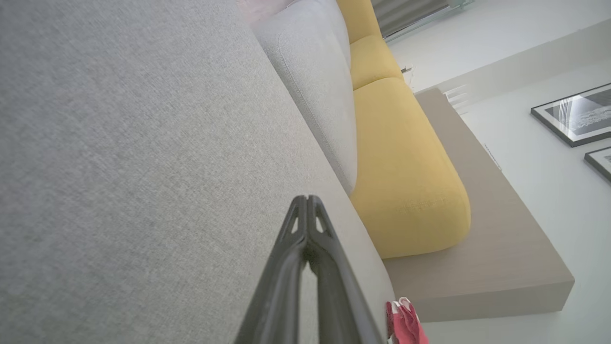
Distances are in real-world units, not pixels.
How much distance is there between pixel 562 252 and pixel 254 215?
1.352 metres

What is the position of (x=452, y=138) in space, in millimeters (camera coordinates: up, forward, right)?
(246, 1306, 834)

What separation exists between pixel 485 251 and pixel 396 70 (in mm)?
1328

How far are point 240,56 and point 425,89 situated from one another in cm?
190.1

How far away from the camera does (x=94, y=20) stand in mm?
139

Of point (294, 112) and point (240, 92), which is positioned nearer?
point (240, 92)

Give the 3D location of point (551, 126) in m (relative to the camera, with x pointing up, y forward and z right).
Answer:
(0.336, 1.331, 1.479)

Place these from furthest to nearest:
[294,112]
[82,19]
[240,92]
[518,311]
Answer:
[518,311] → [294,112] → [240,92] → [82,19]

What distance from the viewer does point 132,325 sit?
0.121 metres

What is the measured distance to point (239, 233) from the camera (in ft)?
0.650

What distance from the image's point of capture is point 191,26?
0.219 meters

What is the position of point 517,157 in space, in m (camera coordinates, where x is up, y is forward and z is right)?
(0.143, 1.328, 1.246)

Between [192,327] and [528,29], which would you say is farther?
[528,29]

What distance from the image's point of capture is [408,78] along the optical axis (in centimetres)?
203.8

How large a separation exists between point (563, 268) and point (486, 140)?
1.075m

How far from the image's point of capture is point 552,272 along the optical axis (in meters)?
0.689

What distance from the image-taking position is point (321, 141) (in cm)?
67.5

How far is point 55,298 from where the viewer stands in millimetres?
98

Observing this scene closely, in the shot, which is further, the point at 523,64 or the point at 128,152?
the point at 523,64

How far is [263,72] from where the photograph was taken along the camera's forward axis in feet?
1.097

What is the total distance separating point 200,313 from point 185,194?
0.082m

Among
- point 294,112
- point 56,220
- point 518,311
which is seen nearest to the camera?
point 56,220

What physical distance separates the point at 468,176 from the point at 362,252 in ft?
2.957
